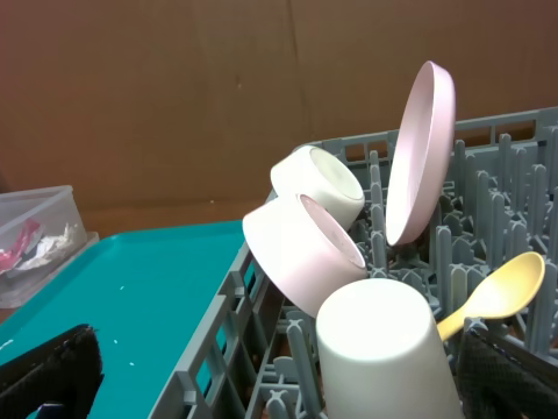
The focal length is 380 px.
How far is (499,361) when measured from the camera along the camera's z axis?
0.258 ft

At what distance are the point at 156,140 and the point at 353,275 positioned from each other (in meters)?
0.532

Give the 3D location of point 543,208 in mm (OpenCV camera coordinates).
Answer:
(277, -1, 392)

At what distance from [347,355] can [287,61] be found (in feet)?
1.613

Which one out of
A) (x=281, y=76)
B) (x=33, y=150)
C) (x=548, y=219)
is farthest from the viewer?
(x=33, y=150)

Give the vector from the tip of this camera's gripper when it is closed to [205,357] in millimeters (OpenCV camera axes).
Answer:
(-45, 56, 135)

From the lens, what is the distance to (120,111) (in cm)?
69.1

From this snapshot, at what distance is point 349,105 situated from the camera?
571 mm

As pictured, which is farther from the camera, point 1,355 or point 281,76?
point 281,76

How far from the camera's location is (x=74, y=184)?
809mm

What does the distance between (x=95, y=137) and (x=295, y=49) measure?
434 mm

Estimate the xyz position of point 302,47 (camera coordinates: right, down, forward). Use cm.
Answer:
(3.5, -23.8, 55.1)

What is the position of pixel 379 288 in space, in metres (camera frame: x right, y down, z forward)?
(0.053, 0.041, 0.199)

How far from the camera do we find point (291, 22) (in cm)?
54.0

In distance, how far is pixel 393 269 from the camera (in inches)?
15.65

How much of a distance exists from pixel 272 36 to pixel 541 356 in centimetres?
50.1

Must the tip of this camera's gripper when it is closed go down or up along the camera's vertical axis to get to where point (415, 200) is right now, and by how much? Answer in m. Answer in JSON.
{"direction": "up", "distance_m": 0.042}

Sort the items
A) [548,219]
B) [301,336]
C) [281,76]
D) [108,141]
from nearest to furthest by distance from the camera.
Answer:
[301,336] < [548,219] < [281,76] < [108,141]

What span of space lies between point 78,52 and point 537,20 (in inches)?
27.79

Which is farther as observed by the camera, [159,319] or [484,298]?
[159,319]

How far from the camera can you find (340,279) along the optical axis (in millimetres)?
275

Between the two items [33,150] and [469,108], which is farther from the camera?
[33,150]

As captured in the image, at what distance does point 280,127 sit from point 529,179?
1.167 ft

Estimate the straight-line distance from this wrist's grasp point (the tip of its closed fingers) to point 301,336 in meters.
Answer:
0.149

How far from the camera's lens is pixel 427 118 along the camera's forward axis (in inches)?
14.88

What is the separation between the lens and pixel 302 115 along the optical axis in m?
0.598

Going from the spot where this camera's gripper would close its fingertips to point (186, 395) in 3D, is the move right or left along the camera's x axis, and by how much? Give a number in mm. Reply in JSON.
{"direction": "left", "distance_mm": 52}
